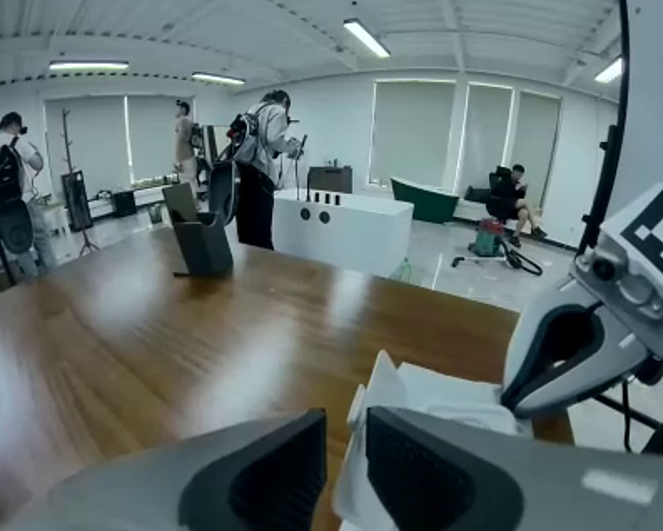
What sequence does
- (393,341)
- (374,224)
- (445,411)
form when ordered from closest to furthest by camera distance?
(445,411) < (393,341) < (374,224)

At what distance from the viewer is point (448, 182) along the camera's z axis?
4180 millimetres

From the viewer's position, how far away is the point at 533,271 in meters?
2.534

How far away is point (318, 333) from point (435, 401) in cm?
17.2

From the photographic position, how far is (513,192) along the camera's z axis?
344.7 centimetres

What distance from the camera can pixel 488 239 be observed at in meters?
2.807

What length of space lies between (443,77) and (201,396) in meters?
5.152

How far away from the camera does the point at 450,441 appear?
6.6cm

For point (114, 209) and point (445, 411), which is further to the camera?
point (114, 209)

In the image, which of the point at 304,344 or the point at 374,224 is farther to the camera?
the point at 374,224

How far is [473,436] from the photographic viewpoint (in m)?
0.067

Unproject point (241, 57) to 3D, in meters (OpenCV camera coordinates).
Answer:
(-1.588, -3.680, 3.669)

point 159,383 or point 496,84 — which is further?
point 496,84

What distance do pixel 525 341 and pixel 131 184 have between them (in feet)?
20.737

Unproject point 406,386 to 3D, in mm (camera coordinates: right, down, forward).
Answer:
(56, 91, 173)

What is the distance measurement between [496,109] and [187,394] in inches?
199.51

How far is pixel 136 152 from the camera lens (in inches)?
169.71

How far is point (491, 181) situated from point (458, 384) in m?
4.653

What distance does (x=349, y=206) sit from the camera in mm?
2085

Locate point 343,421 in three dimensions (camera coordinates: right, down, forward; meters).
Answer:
(0.009, 0.131, 0.190)

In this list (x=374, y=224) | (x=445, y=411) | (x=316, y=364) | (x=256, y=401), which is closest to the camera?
(x=445, y=411)

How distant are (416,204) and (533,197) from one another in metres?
2.065

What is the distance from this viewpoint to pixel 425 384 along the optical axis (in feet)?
0.564
